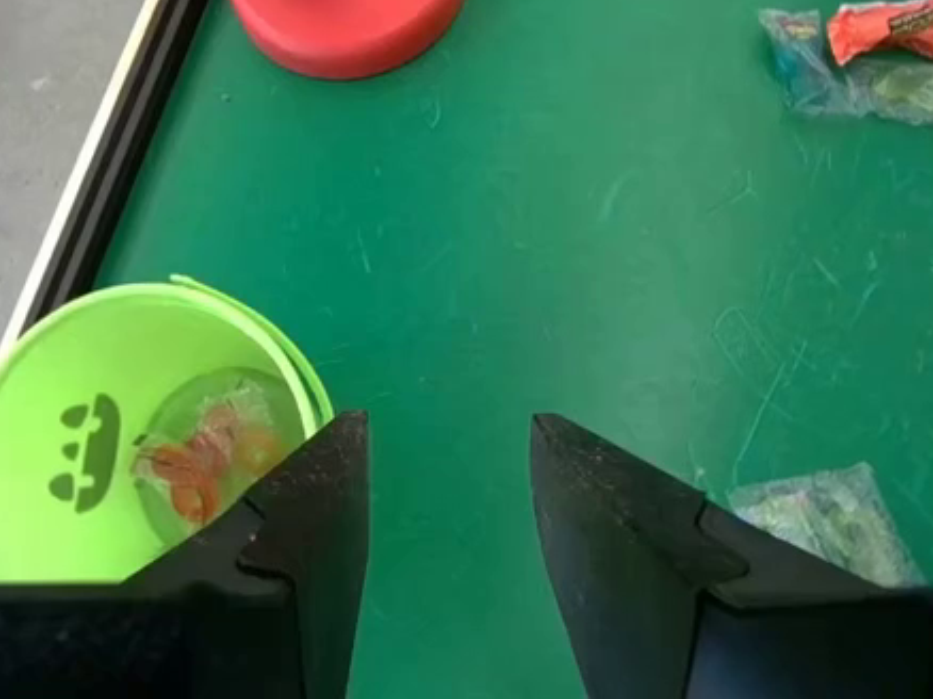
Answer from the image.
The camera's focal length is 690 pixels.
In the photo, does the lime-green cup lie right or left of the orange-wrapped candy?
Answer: left
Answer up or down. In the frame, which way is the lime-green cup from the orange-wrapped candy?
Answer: down
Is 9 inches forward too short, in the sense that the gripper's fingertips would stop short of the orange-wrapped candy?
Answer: Yep.
